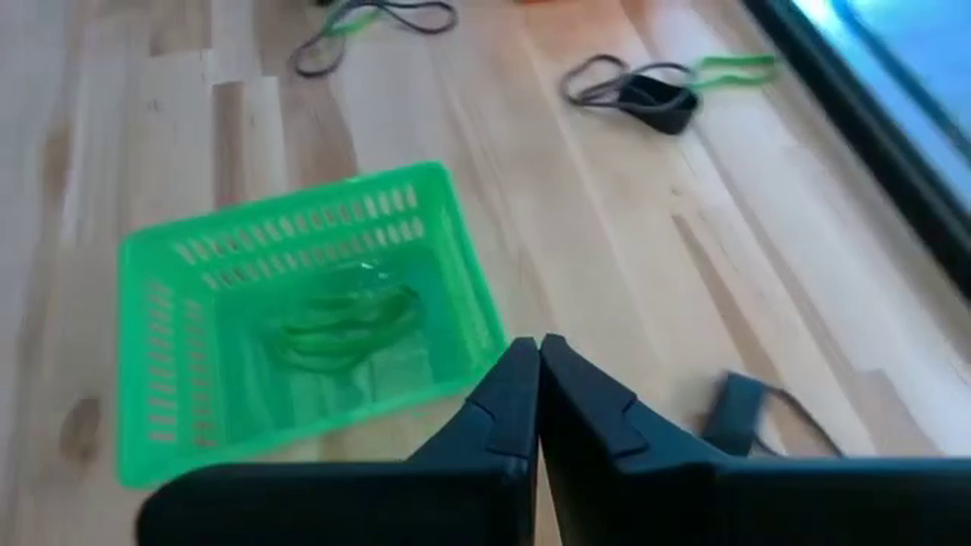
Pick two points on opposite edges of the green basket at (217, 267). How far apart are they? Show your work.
Real size ≈ 15.0 cm
Opposite edges: (119, 365), (477, 263)
Size in pixels = √((477 - 119)² + (365 - 263)²) = 372 px
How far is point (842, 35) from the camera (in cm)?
35.0
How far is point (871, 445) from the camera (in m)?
0.242
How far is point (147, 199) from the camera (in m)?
0.296
